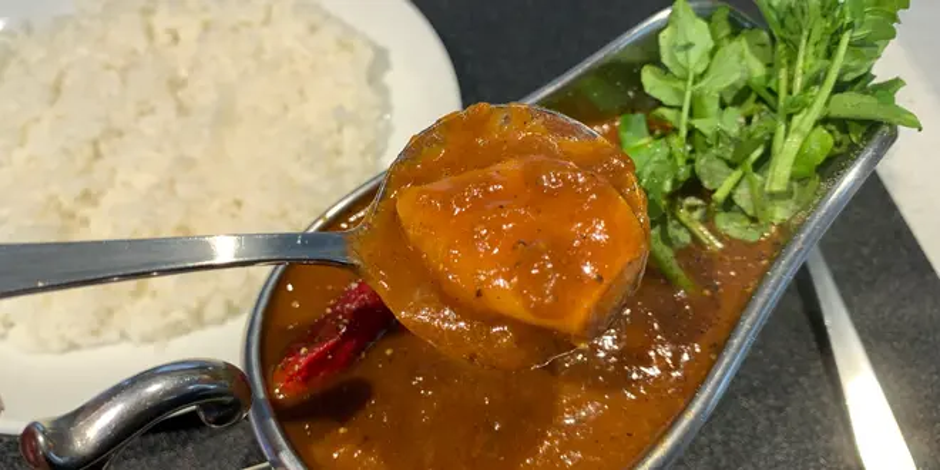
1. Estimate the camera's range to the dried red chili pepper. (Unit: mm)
250mm
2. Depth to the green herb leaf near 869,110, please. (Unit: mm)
281mm
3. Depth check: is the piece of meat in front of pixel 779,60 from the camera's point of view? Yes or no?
yes
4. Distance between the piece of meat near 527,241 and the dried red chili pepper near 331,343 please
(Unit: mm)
54mm
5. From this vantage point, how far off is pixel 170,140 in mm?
332mm
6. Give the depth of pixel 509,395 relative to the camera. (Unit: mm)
248mm
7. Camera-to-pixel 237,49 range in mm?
356mm
